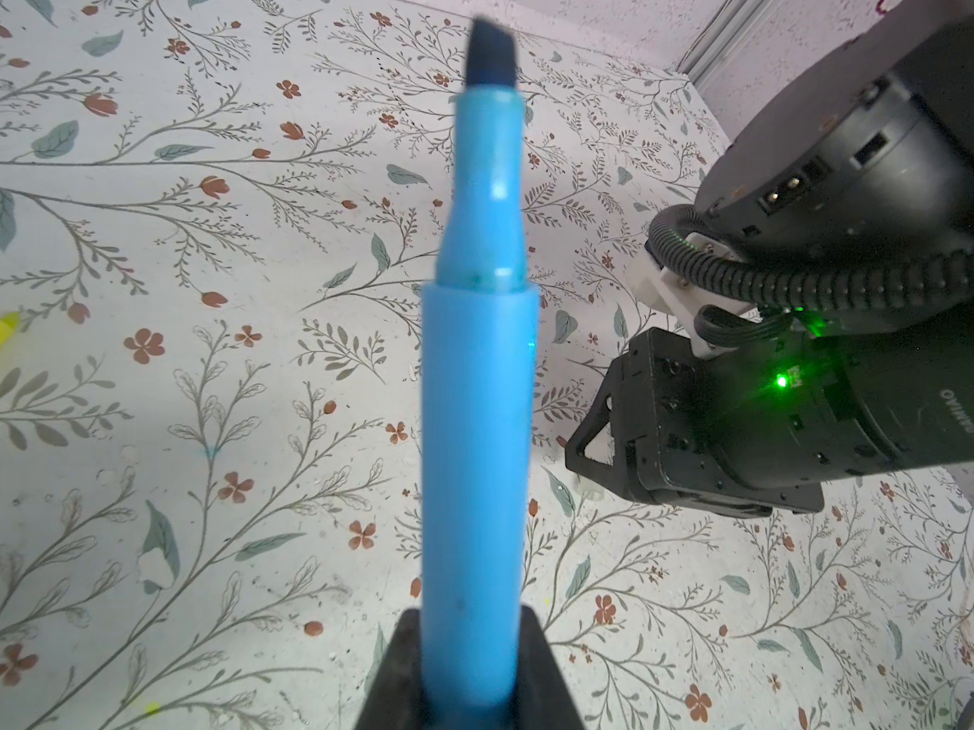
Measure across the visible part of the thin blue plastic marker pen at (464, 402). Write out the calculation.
Real size ≈ 1.4 cm
Edges: (422, 402), (532, 402)
Size in pixels = 532 - 422 = 110 px
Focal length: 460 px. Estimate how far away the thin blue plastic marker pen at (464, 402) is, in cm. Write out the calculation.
Distance = focal length × real size / size in pixels = 460 × 1.4 / 110 = 5.9 cm
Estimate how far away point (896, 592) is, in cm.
38.5
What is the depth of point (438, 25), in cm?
45.9
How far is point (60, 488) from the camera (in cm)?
18.9
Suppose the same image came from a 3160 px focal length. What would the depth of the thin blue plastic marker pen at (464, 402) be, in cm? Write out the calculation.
Distance = focal length × real size / size in pixels = 3160 × 1.4 / 110 = 40.2 cm
